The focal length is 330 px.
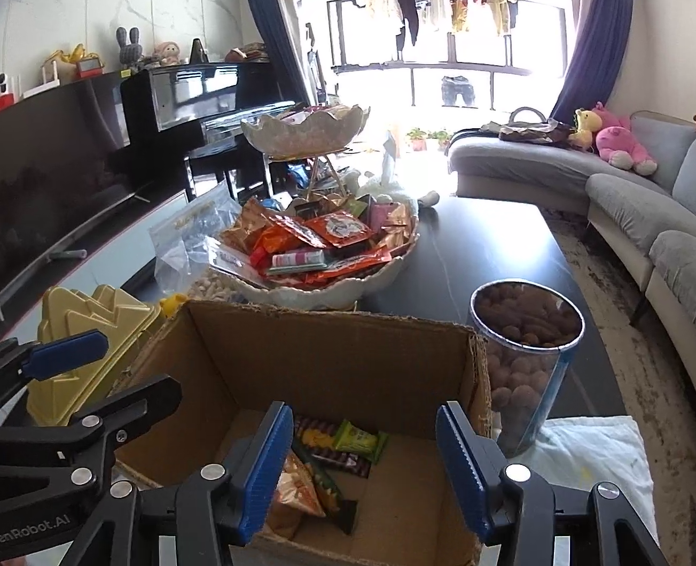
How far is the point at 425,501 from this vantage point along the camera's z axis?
0.224 meters

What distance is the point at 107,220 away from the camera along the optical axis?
50.38 inches

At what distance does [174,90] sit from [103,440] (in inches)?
75.59

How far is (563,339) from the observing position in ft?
0.732

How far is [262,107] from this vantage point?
178.7 cm

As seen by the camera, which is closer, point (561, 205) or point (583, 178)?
point (583, 178)

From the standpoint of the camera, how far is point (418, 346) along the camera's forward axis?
8.31 inches

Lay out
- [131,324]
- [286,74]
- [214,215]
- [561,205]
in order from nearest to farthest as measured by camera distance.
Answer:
[131,324] → [214,215] → [561,205] → [286,74]

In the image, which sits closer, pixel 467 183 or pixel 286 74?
pixel 467 183

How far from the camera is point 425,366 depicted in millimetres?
219

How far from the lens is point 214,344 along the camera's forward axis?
0.272 m

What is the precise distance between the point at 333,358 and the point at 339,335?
2.4cm

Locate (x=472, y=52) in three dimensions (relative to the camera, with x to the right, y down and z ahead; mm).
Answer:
(1370, -2714, 2920)

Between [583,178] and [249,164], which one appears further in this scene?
[249,164]

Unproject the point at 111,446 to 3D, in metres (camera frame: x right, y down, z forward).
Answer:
(-0.082, 0.052, 0.080)

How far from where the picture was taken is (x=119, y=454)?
0.166m

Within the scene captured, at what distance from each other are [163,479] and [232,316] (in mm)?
153

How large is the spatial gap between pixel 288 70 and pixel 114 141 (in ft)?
4.661

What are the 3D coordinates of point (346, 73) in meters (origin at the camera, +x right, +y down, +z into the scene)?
(-0.045, -2.596, 3.472)

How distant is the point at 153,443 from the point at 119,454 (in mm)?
38

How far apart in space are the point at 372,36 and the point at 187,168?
10.002 ft

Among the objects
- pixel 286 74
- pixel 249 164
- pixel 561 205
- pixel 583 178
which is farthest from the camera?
pixel 286 74

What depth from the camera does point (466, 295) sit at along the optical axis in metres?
0.479
